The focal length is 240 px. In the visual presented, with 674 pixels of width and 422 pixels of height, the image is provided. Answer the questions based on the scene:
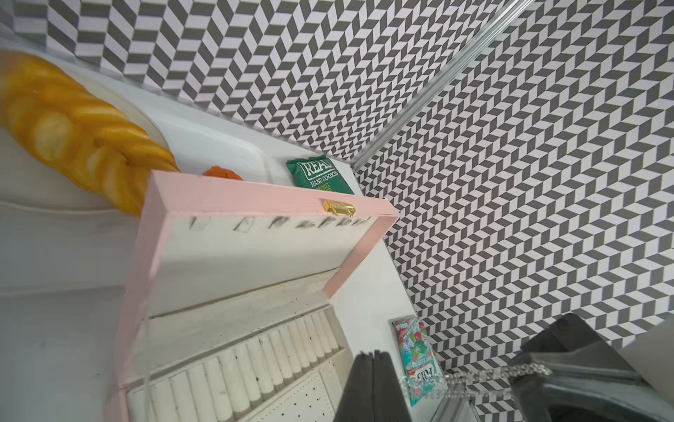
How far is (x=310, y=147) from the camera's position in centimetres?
73.4

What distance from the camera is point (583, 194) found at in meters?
0.569

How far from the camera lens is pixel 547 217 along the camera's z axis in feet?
1.997

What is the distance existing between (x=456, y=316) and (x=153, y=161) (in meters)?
0.819

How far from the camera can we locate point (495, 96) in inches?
26.64

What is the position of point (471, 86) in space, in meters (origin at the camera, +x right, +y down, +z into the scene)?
(0.368, -0.377, 0.710)

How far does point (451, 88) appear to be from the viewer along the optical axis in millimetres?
743

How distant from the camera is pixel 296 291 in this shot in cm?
33.2

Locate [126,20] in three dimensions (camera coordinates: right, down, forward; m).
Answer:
(-0.328, -0.274, 0.346)

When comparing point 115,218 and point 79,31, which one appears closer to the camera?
point 115,218

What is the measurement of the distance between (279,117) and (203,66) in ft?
0.625

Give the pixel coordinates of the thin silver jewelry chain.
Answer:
[474,380]

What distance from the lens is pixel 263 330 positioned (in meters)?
0.293

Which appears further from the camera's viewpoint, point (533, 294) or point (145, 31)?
point (533, 294)

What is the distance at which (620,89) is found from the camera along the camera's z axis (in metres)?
0.534

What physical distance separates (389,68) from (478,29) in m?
0.284

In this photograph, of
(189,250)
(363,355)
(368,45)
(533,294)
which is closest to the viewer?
(363,355)

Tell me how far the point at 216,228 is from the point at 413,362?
0.541m
